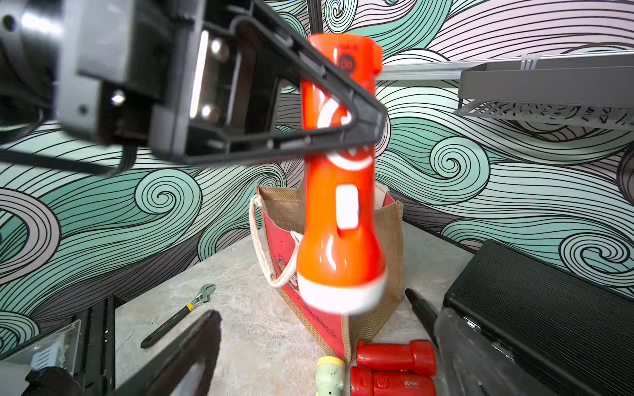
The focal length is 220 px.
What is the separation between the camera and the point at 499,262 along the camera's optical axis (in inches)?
17.19

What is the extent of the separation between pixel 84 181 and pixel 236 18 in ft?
1.974

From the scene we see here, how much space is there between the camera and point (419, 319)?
1.371 ft

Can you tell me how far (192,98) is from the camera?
0.246 feet

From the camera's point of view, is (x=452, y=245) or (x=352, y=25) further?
(x=352, y=25)

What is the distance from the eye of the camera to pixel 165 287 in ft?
1.842

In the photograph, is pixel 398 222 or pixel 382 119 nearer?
pixel 382 119

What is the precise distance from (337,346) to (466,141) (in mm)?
482

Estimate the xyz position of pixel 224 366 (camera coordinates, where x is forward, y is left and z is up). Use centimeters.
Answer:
(39.8, 17.6, -28.5)

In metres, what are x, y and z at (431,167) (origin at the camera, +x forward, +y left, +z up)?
(0.591, -0.288, 0.071)

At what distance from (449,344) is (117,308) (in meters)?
0.712

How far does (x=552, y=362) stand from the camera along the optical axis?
30.4cm

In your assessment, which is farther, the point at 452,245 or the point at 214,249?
the point at 214,249

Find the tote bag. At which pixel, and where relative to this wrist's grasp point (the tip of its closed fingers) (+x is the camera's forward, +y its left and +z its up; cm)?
(391, 226), offset (27.3, -11.3, 0.3)

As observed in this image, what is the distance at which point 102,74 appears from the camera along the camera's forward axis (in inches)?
2.76

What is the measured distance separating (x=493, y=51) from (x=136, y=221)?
847 millimetres

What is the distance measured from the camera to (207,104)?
78 millimetres

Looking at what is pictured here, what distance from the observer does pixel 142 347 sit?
0.434 meters
